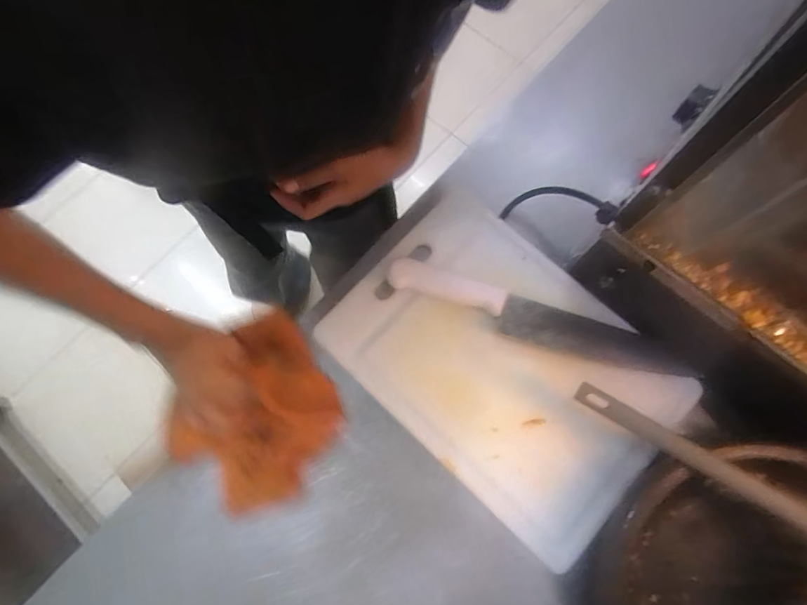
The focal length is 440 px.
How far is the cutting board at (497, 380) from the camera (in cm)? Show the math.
Endpoints: (372, 268), (631, 484)
Real size ≈ 36.3 cm
Size in the image = √((631 − 372)² + (484 − 268)²) = 337 px
Depth = focal length × real size / size in the image = 440 × 36.3 / 337 = 47.4 cm
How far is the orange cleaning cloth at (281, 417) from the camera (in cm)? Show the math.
Endpoints: (296, 323), (171, 458)
Real size ≈ 18.6 cm
Size in the image = √((296 − 171)² + (458 − 323)²) = 184 px
Depth = focal length × real size / size in the image = 440 × 18.6 / 184 = 44.5 cm
